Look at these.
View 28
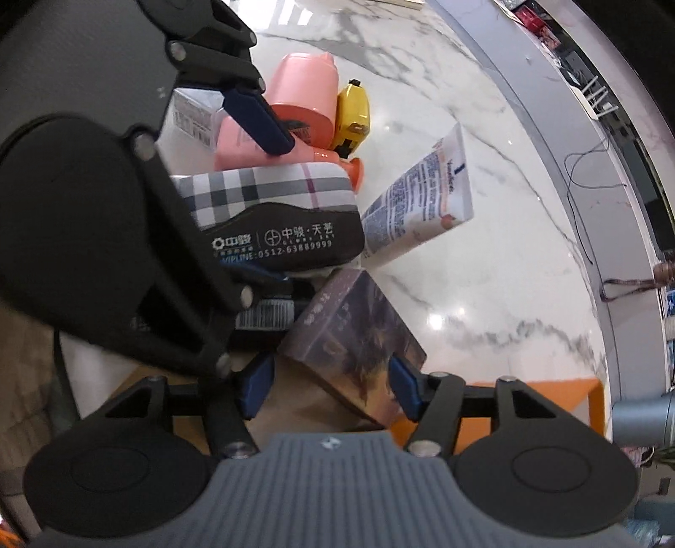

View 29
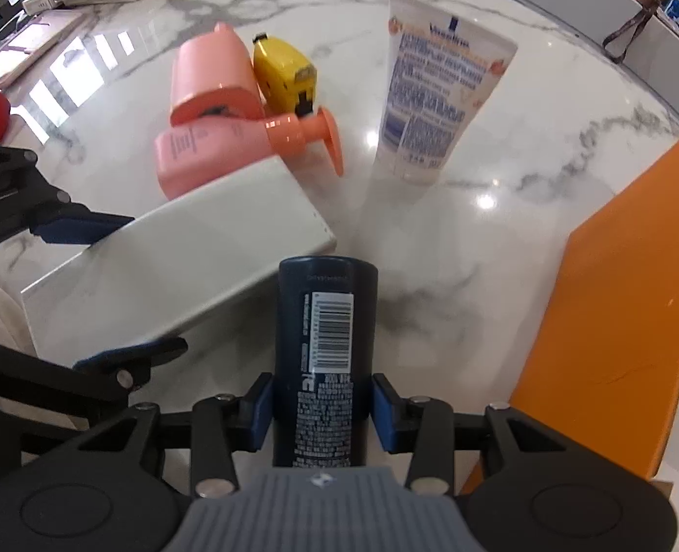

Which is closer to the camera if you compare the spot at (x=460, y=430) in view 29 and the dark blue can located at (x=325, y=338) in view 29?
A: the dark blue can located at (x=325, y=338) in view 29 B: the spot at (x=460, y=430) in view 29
B

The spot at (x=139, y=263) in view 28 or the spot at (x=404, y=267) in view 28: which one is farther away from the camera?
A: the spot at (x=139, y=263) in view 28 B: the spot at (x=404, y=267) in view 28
B

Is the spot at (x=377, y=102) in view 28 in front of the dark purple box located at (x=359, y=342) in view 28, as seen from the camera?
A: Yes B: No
B

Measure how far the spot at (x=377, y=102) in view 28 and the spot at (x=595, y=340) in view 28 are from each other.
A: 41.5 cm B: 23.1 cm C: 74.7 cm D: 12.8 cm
A

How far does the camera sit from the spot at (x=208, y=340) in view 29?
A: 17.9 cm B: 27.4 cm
A

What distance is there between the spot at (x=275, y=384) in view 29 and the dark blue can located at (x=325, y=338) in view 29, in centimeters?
2.6 cm.

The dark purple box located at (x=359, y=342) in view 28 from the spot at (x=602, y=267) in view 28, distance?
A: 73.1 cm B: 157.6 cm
B

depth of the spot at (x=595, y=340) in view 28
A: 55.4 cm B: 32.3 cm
B

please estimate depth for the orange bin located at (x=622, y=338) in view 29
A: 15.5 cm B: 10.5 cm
B

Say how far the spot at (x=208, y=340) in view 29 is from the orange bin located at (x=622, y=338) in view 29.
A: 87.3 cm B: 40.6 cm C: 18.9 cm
C

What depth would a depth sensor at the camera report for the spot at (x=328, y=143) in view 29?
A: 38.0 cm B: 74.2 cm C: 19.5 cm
C

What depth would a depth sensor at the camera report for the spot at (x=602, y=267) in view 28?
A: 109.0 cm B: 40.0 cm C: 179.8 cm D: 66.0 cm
A

